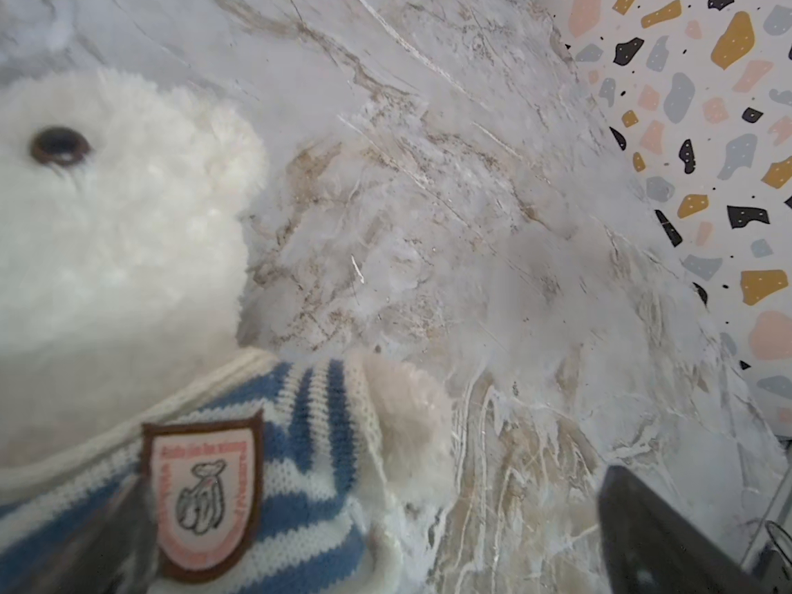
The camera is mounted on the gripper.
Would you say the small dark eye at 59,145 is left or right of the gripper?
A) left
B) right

A

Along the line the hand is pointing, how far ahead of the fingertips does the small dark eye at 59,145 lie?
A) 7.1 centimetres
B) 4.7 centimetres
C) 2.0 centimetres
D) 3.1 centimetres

A

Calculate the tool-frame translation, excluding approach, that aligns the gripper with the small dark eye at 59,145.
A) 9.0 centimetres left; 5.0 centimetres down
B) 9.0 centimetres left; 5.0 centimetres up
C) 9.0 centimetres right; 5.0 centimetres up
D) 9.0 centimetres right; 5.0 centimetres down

B

